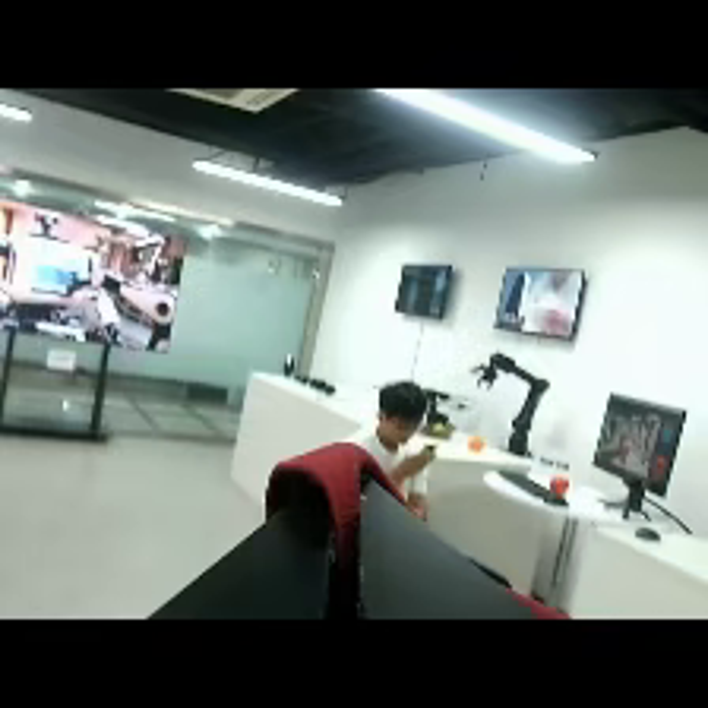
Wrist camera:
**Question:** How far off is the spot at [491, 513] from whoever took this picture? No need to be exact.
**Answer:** 111 inches

